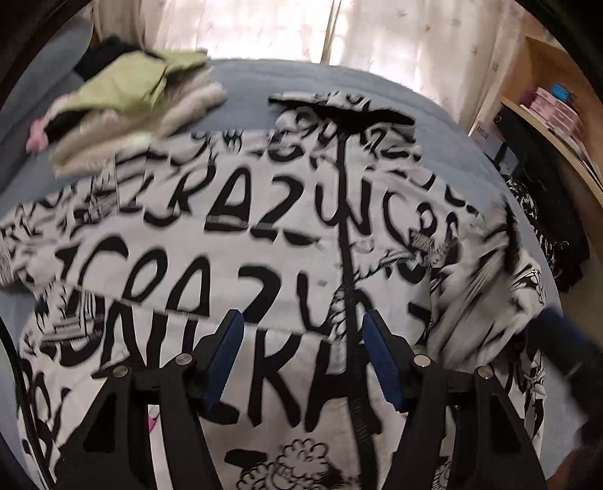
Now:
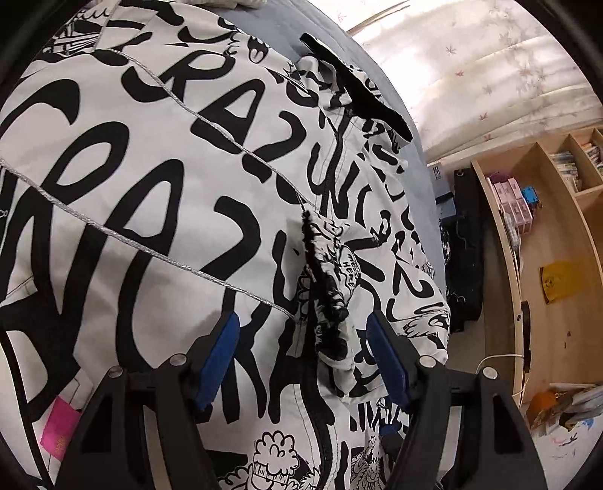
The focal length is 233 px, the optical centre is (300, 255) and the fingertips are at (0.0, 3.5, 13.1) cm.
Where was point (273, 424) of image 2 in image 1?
[306, 432]
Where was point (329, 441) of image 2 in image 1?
[374, 452]
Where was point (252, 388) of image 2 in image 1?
[279, 400]
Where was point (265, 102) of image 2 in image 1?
[256, 178]
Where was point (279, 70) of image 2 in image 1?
[257, 146]
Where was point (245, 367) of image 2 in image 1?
[273, 384]
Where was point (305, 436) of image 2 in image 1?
[342, 446]
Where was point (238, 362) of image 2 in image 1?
[268, 380]
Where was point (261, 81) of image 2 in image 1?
[243, 167]
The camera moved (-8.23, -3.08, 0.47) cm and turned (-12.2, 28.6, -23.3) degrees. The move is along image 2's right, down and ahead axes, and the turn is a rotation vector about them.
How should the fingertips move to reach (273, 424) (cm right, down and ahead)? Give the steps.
In image 1: (306, 432)
Lens distortion: noticeable, but triangulation still works here
Without the rotation = (306, 432) rotated by (12.2, -28.6, 23.3) degrees = (122, 353)
Parallax in x = 122 - 273 = -151 px
Pixels from centre = 122 - 300 = -178 px
Depth = (focal length * move right - pixels from centre * move ahead) / parallax = (233 * (-8.23) - (-178) * 0.47) / (-151) = (-1917.59 - (-83.66)) / (-151) = -1833.93 / (-151) = 12.1 cm
Right of the camera: about -1.8 cm
Down from the camera: about 10.9 cm
Offset = (right, down, depth) - fingertips = (-1.8, 10.9, 12.1) - (0.0, 3.5, 13.1) = (-1.8, 7.4, -1.0) cm
Would the fingertips close on that exact spot? no
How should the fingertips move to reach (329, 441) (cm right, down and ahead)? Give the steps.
In image 1: (374, 452)
Lens distortion: noticeable, but triangulation still works here
Without the rotation = (374, 452) rotated by (12.2, -28.6, 23.3) degrees = (189, 375)
Parallax in x = 189 - 329 = -140 px
Pixels from centre = 189 - 300 = -111 px
Depth = (focal length * move right - pixels from centre * move ahead) / parallax = (233 * (-8.23) - (-111) * 0.47) / (-140) = (-1917.59 - (-52.17)) / (-140) = -1865.42 / (-140) = 13.3 cm
Right of the camera: about 2.2 cm
Down from the camera: about 14.0 cm
Offset = (right, down, depth) - fingertips = (2.2, 14.0, 13.3) - (0.0, 3.5, 13.1) = (2.2, 10.5, 0.2) cm
Would the fingertips close on that exact spot? no
